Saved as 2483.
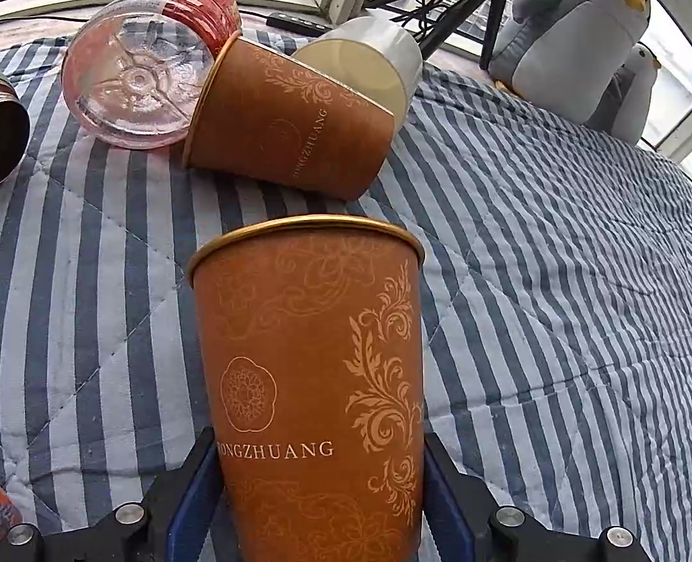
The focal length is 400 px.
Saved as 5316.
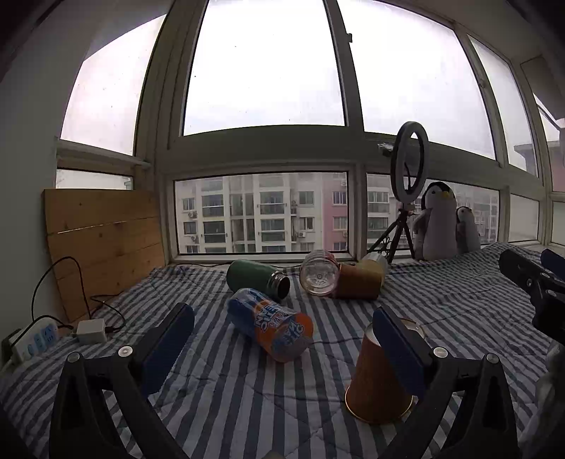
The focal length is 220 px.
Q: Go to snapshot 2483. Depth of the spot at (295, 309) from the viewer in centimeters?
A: 8.4
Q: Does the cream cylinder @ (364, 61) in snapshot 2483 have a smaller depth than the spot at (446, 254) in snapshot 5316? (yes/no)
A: yes
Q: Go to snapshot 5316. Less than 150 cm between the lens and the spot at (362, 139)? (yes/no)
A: yes
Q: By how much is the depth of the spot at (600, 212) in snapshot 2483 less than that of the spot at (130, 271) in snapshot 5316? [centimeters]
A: 15.8
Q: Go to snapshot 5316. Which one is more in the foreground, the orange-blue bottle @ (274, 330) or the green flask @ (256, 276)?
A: orange-blue bottle
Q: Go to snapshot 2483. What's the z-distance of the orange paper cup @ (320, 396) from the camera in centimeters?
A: 8.1
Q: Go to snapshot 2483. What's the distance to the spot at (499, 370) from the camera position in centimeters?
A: 18.6
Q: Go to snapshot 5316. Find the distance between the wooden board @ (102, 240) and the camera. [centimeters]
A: 40.1
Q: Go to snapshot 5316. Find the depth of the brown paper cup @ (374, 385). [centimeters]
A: 13.7
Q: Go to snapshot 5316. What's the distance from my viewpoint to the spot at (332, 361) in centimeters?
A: 23.5
